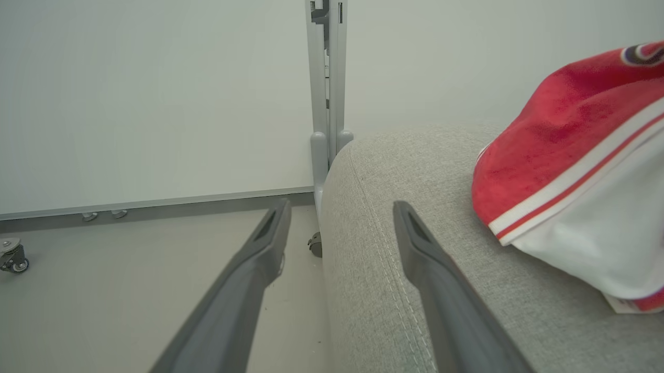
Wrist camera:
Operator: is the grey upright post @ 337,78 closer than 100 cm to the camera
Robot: Yes
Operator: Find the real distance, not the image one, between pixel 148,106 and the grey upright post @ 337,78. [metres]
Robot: 0.415 m
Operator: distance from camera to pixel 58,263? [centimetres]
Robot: 59.8 cm
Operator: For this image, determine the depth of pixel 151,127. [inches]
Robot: 22.5 in
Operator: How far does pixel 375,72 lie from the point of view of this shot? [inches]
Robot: 22.5 in
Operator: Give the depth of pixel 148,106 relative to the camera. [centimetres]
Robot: 54.6 cm
